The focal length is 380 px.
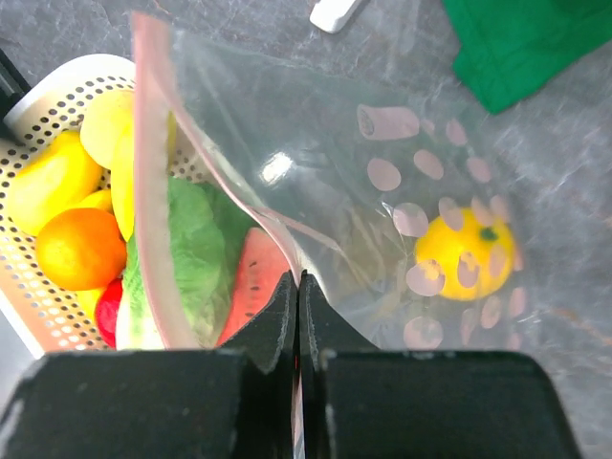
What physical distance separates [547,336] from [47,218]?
504mm

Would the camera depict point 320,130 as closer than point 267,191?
No

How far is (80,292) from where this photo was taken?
1.239 feet

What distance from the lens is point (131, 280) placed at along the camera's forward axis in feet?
0.880

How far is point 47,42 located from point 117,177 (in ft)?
0.905

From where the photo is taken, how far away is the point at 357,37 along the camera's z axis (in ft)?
1.276

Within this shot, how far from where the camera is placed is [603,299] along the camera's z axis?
34.3 cm

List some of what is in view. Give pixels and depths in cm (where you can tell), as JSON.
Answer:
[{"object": "round yellow fruit", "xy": [466, 253], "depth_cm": 30.7}, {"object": "pinkish zipper", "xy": [153, 143]}]

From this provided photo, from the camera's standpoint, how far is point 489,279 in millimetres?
316

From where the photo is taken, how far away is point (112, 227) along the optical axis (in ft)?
1.104

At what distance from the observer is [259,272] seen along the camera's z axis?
0.288m

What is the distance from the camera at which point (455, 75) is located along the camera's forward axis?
0.372 meters

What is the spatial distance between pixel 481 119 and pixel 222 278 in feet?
0.959

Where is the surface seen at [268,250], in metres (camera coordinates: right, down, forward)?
(-0.028, 0.015, 0.289)

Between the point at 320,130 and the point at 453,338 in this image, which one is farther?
the point at 320,130

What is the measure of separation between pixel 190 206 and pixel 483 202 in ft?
0.848

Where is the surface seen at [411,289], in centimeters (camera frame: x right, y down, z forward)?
(8.8, 4.8, 30.5)

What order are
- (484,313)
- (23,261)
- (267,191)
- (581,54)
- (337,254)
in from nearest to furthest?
(337,254)
(267,191)
(484,313)
(581,54)
(23,261)
